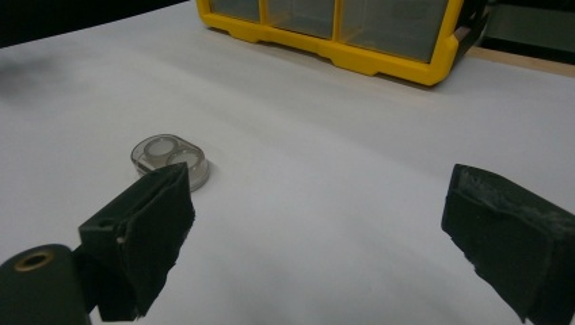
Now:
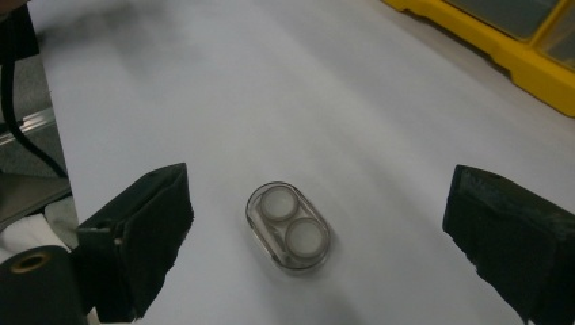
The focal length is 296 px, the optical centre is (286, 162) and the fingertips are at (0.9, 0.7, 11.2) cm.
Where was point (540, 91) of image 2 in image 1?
[351, 65]
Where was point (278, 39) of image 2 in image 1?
[158, 68]
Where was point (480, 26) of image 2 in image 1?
[303, 36]
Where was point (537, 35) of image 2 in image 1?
[334, 34]
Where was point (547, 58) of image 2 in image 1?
[347, 44]
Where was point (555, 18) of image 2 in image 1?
[338, 20]
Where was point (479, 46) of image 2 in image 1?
[307, 49]
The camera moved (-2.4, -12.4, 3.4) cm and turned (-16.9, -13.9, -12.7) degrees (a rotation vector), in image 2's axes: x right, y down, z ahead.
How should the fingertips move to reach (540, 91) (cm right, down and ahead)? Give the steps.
Same point in image 1: (351, 65)
Lens distortion: small
With the camera's turn undone = (351, 65) rotated by (16.9, 13.9, 12.7) degrees = (488, -31)
Parallax in y = -31 - 91 = -122 px
Pixels from centre = -31 - 162 = -193 px
Depth = (focal length × move down - pixels from centre × move ahead) / parallax = (296 × (-12.4) - (-193) × 3.4) / (-122) = (-3670.4 - (-656.2)) / (-122) = -3014.2 / (-122) = 24.7 cm
Right of the camera ≈ 21.4 cm
Down from the camera ≈ -6.0 cm
Offset = (right, down, depth) - fingertips = (21.4, -6.0, 24.7) - (0.9, 0.7, 11.2) = (20.5, -6.7, 13.5) cm
Between the fingers? no
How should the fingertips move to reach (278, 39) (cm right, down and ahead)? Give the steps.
Same point in image 1: (158, 68)
Lens distortion: small
With the camera's turn undone = (158, 68) rotated by (16.9, 13.9, 12.7) degrees = (258, -52)
Parallax in y = -52 - 39 = -91 px
Pixels from centre = -52 - 162 = -214 px
Depth = (focal length × move down - pixels from centre × move ahead) / parallax = (296 × (-12.4) - (-214) × 3.4) / (-91) = (-3670.4 - (-727.6)) / (-91) = -2942.8 / (-91) = 32.3 cm
Right of the camera = (x - centre x) × depth / focal length = (278 - 286) × 32.3 / 296 = -0.9 cm
Down from the camera = (y - centre y) × depth / focal length = (39 - 162) × 32.3 / 296 = -13.4 cm
Offset = (right, down, depth) - fingertips = (-0.9, -13.4, 32.3) - (0.9, 0.7, 11.2) = (-1.8, -14.1, 21.1) cm
Between the fingers? no
